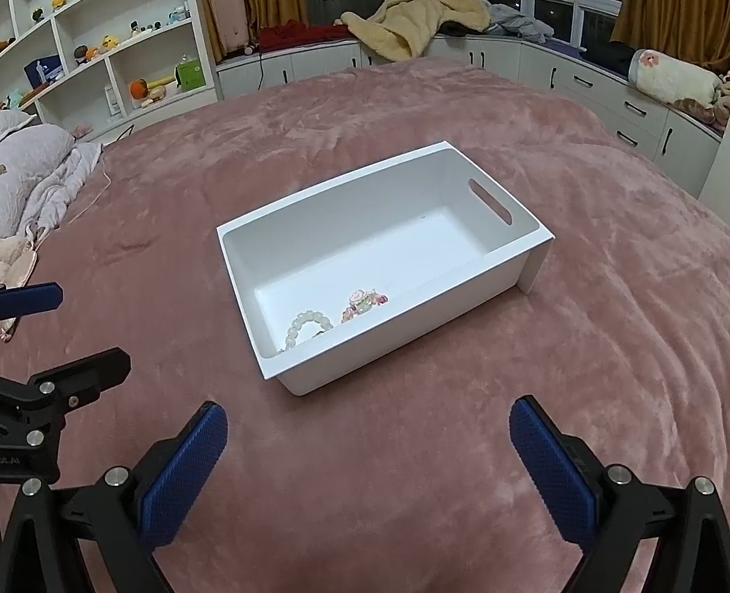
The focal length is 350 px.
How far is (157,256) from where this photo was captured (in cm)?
46.2

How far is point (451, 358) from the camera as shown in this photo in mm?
338

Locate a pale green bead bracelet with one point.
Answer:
(306, 326)

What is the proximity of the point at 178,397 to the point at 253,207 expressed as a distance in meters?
0.30

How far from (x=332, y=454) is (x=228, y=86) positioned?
166.8 cm

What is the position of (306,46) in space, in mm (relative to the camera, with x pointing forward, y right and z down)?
(1361, -286, -1203)

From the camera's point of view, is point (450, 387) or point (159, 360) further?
point (159, 360)

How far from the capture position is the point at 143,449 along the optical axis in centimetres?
29.6

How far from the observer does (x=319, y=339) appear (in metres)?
0.26

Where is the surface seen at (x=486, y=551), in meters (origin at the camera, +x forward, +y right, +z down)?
(0.210, 0.095, 0.201)

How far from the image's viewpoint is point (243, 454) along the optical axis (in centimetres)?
29.4

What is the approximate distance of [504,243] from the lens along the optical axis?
38.1cm

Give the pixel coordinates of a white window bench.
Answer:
(597,69)

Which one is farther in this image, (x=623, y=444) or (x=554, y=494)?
(x=623, y=444)

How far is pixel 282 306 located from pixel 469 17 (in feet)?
6.77

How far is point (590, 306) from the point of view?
0.35m

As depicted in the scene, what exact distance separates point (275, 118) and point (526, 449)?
3.056 ft

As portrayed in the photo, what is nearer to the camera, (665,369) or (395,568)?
(395,568)

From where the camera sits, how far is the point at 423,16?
144.8cm
